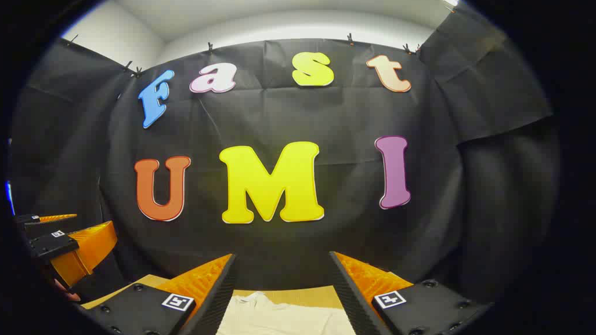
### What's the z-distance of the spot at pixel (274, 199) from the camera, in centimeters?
61.4 centimeters

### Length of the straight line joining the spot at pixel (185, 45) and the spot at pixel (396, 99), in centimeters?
123.7 centimeters

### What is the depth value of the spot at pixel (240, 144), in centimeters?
65.5 centimeters

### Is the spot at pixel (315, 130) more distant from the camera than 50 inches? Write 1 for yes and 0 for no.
0

